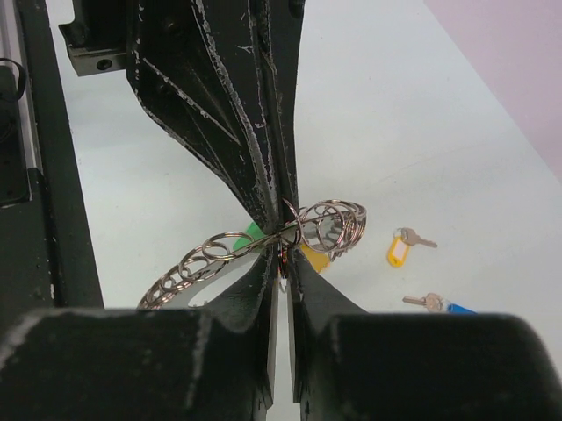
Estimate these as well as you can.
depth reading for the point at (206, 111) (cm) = 13
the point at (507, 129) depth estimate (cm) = 59
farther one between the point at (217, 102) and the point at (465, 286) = point at (465, 286)
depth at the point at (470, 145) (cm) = 56
